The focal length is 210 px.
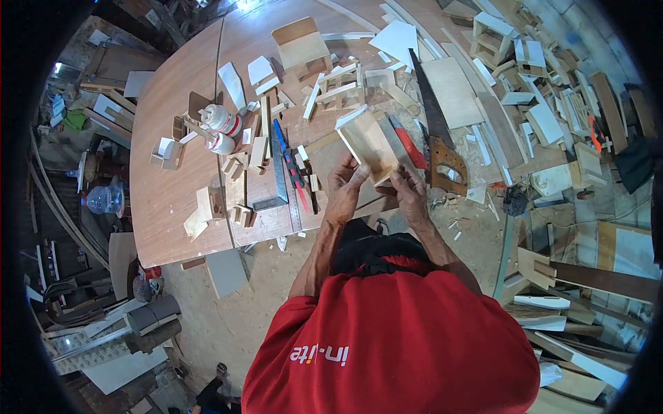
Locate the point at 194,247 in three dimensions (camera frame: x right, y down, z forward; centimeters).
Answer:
(-55.5, 12.5, 64.4)

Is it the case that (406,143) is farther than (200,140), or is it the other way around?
(200,140)

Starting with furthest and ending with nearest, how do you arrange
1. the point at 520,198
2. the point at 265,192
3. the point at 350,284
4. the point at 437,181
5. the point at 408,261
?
the point at 520,198
the point at 265,192
the point at 437,181
the point at 408,261
the point at 350,284

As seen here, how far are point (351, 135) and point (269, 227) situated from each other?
0.376m

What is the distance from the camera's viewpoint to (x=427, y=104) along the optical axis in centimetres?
48.6

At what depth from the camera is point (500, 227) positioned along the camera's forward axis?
1189 millimetres

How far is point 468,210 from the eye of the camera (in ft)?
4.030

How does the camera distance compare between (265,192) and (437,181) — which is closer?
(437,181)

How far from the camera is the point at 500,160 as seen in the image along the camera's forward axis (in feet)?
1.528

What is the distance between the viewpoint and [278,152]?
1.899ft

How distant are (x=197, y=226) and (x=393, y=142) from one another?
698mm

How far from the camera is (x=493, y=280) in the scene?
1.214m

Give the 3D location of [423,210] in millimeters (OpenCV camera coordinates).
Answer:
(150, -7, 378)

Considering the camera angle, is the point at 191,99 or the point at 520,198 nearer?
the point at 191,99

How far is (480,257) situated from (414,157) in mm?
1160

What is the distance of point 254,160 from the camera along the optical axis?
0.574m

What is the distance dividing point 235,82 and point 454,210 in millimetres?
1362

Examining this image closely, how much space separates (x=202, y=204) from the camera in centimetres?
56.6

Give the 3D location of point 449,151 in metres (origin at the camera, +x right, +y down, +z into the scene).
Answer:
(0.277, -0.163, 0.486)

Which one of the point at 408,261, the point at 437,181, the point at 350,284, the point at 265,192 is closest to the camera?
the point at 350,284

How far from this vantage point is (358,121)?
326 millimetres

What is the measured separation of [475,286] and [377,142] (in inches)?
13.33

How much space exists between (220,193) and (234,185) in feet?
0.261
